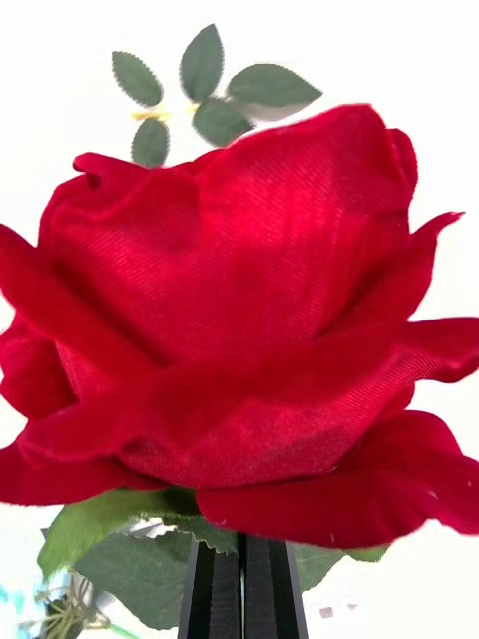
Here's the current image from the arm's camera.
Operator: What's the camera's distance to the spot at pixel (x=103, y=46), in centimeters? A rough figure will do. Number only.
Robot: 29
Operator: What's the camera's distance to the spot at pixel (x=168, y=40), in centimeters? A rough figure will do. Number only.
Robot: 29
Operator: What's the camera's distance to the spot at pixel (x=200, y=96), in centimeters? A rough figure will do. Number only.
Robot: 30
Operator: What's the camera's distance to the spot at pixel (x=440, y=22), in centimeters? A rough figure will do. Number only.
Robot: 31
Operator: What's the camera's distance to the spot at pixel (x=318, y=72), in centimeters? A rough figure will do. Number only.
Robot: 31
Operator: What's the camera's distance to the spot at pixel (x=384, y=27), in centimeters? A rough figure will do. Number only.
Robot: 31
